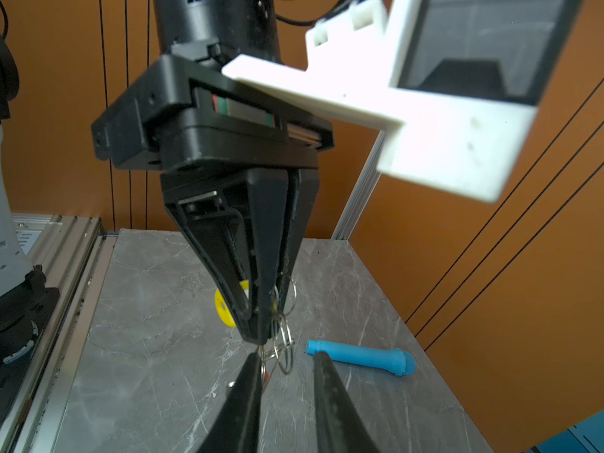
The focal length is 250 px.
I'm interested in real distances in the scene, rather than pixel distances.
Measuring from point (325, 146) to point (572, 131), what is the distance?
532 mm

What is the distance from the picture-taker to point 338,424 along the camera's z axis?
0.209 ft

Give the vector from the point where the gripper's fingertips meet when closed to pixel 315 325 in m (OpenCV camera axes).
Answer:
(0.036, 0.163, 0.496)

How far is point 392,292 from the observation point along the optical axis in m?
0.75

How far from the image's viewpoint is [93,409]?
1.131 feet

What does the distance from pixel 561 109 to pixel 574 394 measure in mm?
432

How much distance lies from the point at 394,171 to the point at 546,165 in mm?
572

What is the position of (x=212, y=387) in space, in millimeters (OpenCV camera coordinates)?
(-150, 249, 420)

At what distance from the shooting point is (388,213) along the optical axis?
2.535 ft

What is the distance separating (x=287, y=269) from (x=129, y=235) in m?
0.63

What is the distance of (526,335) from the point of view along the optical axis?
484 mm

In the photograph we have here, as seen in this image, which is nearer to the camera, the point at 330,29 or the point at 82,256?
the point at 330,29

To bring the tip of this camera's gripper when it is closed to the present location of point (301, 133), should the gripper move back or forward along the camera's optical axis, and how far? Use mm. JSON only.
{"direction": "forward", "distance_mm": 31}

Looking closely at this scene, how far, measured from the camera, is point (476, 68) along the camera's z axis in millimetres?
58

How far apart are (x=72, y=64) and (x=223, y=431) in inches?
25.11

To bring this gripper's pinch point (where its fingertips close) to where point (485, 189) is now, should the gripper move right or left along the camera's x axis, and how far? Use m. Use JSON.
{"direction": "right", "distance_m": 0.049}

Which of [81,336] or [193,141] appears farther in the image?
[81,336]

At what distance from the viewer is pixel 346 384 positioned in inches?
20.08

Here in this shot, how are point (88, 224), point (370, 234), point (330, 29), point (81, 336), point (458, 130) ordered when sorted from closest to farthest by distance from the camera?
1. point (458, 130)
2. point (330, 29)
3. point (81, 336)
4. point (88, 224)
5. point (370, 234)

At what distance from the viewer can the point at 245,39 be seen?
0.337ft

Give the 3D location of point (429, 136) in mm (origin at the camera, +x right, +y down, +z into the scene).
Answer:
(31, -21, 64)

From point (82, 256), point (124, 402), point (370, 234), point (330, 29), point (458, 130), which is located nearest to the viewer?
point (458, 130)

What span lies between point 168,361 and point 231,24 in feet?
1.57

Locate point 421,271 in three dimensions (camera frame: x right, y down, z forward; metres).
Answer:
(0.301, 0.106, 0.669)

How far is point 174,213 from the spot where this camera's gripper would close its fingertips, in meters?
0.08

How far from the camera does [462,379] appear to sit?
0.57m
